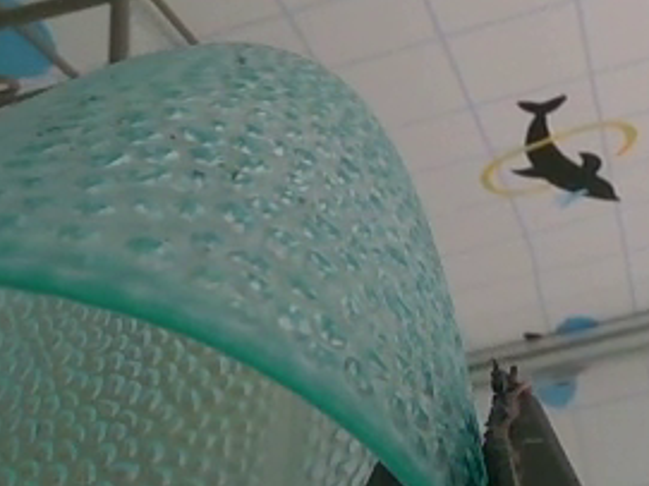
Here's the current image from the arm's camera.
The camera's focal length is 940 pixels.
<question>In this picture, how far from the camera is the spot at pixel column 271, row 137?</question>
<answer>11.5 centimeters</answer>
<question>distance from camera to the spot at pixel column 286, row 27?</question>
<answer>58.2 centimeters</answer>
<question>What is the depth value of the spot at pixel column 393, row 468?</question>
<answer>7.7 centimeters</answer>
